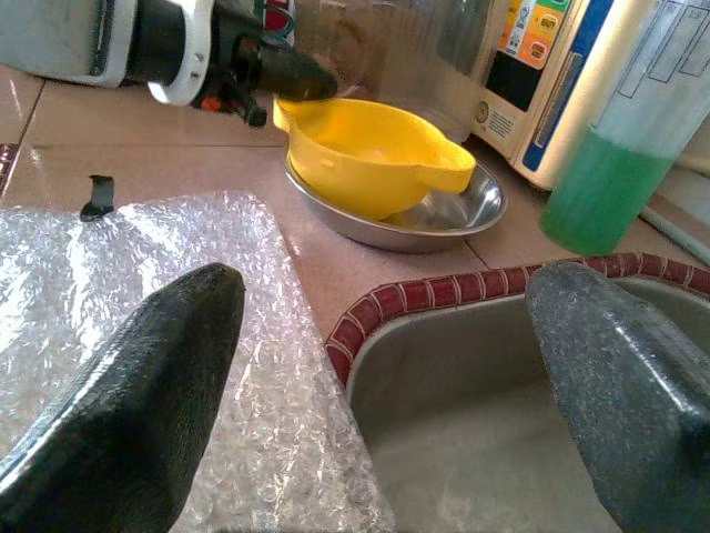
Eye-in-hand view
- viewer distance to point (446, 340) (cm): 29.0
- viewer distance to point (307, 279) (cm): 25.2
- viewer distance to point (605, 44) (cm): 29.5
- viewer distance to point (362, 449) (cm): 16.0
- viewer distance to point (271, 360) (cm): 18.3
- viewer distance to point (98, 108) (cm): 38.7
